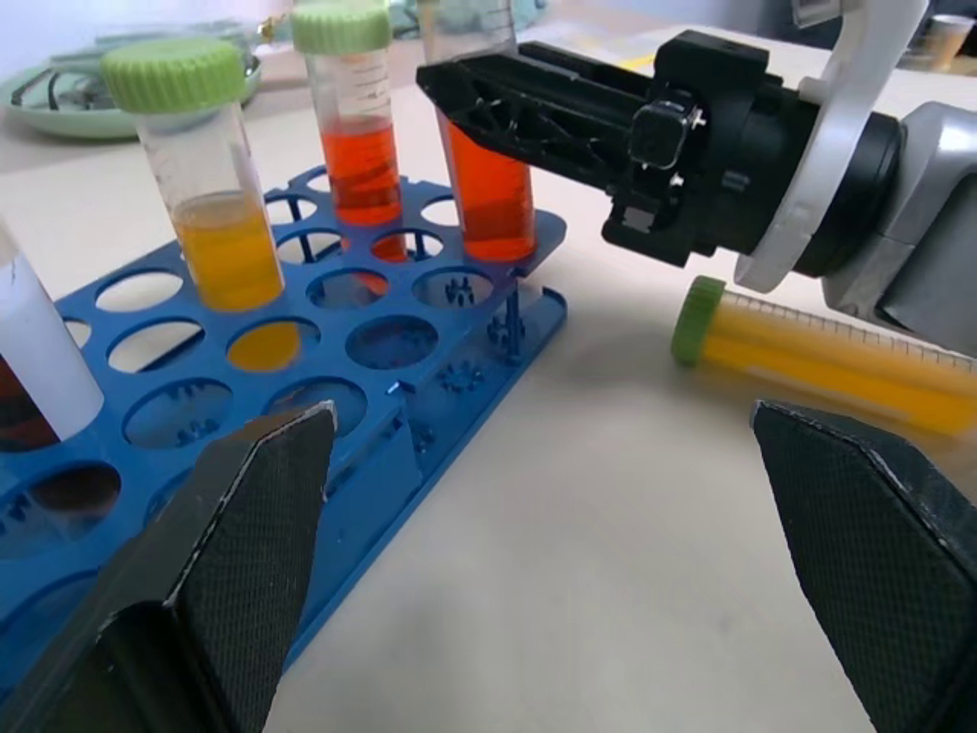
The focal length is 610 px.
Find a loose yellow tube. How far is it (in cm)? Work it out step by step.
Pixel: (826, 358)
Opposite edges: (820, 396), (841, 324)
Apparent span = sqrt((841 - 820)**2 + (396 - 324)**2) = 75 px
Physical span ~ 2.8 cm
Distance from the camera = focal length * physical span / apparent span = 610 * 2.8 / 75 = 22.8 cm
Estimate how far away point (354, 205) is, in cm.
23.9
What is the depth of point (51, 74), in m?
0.475
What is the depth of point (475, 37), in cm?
17.8
